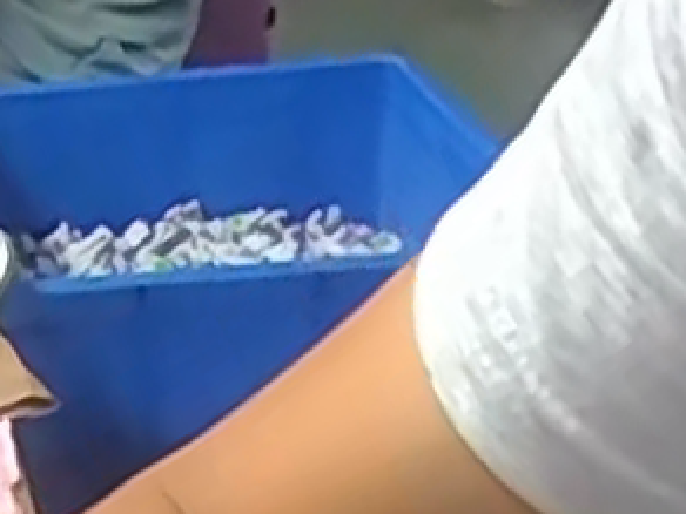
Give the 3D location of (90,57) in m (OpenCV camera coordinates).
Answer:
(-0.254, -0.202, 1.610)

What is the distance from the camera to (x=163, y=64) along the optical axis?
1.67 metres

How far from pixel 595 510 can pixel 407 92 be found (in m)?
1.37

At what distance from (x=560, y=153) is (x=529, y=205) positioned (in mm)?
10

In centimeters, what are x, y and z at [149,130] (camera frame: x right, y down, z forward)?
(-19.1, -12.6, 158.3)

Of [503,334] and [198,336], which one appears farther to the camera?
[198,336]

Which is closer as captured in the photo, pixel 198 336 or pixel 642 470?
pixel 642 470

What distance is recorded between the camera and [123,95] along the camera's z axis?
1.59 metres

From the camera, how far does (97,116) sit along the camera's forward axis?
157.1 centimetres

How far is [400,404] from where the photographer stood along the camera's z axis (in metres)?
0.31

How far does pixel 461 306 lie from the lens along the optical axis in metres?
0.29

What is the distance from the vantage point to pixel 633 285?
266 mm

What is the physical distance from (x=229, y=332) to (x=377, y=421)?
2.801ft

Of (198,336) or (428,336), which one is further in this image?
(198,336)

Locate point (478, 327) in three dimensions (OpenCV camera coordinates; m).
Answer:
(0.023, 0.012, 0.284)

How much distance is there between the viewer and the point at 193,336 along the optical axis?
1149 millimetres

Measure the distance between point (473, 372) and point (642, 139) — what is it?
0.163ft

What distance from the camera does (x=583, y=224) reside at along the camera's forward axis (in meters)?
0.27

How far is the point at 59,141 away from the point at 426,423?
1278 mm

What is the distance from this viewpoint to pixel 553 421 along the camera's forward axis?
0.910 feet

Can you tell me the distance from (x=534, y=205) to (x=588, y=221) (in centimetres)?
1.2
